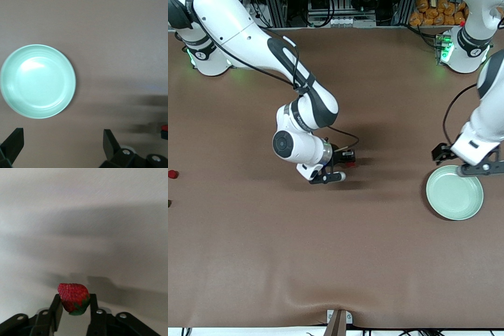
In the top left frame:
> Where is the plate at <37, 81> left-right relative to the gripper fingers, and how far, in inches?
Maybe 3.4 inches left.
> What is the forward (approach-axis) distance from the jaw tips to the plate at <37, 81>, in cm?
21.8 centimetres or so.
